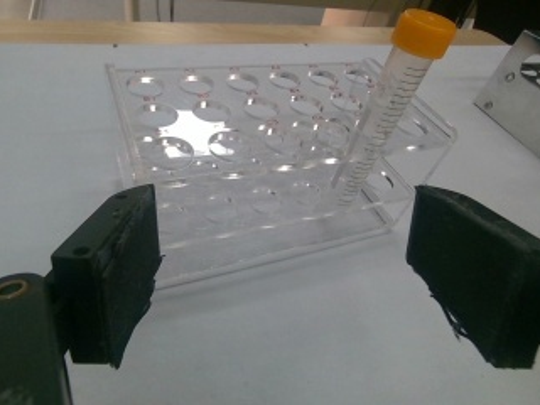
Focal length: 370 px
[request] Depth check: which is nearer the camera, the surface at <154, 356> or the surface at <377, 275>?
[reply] the surface at <154, 356>
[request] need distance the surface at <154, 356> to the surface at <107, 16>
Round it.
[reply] approx. 87 inches
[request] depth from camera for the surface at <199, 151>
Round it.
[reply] approx. 6 inches
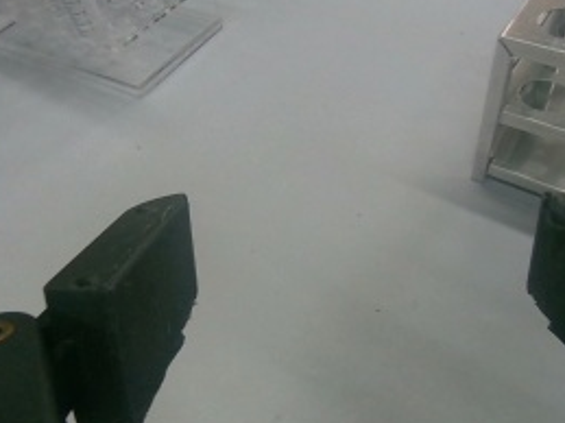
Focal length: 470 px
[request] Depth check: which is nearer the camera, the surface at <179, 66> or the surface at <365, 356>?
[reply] the surface at <365, 356>
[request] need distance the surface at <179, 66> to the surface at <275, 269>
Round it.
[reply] approx. 7 inches
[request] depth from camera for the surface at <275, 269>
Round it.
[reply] approx. 8 inches
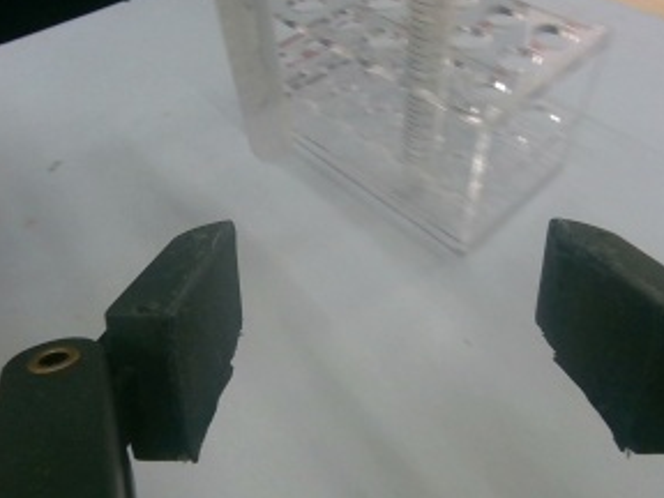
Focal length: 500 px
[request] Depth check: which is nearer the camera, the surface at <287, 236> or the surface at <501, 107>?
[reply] the surface at <501, 107>
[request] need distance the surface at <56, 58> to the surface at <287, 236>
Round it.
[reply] approx. 9 inches
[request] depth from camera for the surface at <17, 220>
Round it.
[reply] approx. 10 inches
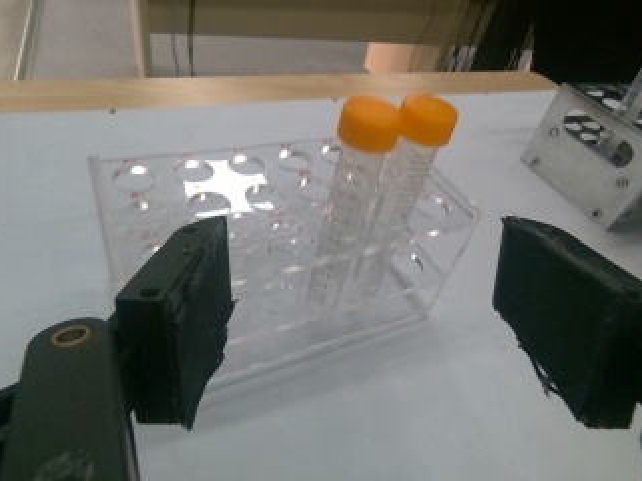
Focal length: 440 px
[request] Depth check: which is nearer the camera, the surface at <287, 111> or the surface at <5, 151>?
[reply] the surface at <5, 151>
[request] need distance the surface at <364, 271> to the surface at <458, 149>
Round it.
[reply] approx. 10 inches
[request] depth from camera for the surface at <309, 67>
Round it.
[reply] approx. 88 inches
